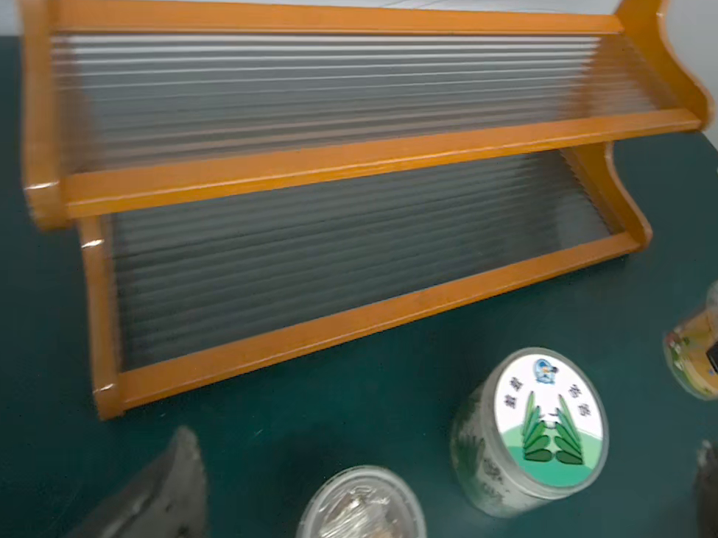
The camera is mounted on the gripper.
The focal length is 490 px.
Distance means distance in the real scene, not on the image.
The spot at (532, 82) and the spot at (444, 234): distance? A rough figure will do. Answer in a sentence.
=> It's about 157 millimeters.
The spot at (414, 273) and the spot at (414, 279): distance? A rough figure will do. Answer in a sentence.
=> It's about 5 millimeters.
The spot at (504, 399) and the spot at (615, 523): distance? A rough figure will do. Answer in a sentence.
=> It's about 158 millimeters.
